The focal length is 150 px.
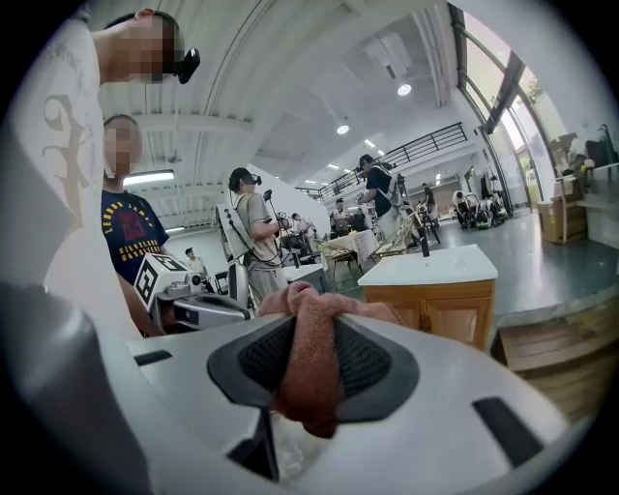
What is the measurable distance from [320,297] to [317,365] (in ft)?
0.180

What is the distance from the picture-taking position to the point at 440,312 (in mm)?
484

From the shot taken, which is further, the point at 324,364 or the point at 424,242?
the point at 424,242

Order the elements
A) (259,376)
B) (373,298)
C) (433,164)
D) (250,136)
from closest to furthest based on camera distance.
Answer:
1. (259,376)
2. (373,298)
3. (250,136)
4. (433,164)

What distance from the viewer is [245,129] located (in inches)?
65.38

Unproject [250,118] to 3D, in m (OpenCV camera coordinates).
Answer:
(-0.924, -1.874, 1.657)

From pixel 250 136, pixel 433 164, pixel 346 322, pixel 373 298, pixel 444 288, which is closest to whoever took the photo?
pixel 346 322

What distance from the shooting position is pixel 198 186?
2.814 m

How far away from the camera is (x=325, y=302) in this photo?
109 millimetres

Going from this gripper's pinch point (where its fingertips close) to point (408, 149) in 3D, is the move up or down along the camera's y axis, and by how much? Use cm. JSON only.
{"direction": "up", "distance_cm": 383.6}

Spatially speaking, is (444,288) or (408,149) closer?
(444,288)

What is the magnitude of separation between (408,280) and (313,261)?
103.40 inches

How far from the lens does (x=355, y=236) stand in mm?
1943

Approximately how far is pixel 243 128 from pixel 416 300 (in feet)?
8.694

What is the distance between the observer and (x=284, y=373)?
0.090 m

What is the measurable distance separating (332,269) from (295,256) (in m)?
0.889

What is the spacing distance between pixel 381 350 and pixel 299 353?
0.209 ft

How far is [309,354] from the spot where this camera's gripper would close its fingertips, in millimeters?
31

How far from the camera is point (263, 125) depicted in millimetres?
1667

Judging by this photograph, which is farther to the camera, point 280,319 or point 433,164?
point 433,164

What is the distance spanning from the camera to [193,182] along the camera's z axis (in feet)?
8.576

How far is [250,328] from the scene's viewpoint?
78 millimetres

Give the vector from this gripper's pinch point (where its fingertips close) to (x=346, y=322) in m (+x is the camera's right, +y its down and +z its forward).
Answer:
(0.030, 0.001, -0.012)

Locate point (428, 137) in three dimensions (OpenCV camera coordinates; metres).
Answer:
(4.269, -4.016, 3.857)

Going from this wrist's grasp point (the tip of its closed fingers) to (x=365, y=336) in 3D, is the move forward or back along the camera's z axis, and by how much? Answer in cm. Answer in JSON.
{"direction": "back", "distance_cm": 3.3}

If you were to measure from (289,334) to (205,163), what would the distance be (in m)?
3.370

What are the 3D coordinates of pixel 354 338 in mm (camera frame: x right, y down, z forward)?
(26, 60, 83)
